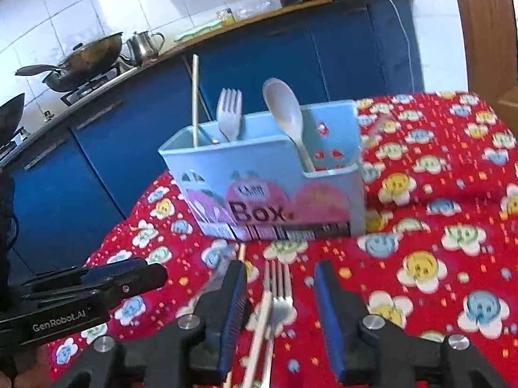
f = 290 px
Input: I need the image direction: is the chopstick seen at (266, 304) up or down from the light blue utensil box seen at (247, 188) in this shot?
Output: down
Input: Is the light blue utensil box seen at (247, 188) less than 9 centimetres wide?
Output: no
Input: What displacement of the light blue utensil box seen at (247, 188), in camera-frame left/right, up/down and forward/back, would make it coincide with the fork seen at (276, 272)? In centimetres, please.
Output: right: 2.5, down: 7.4, back: 0.5
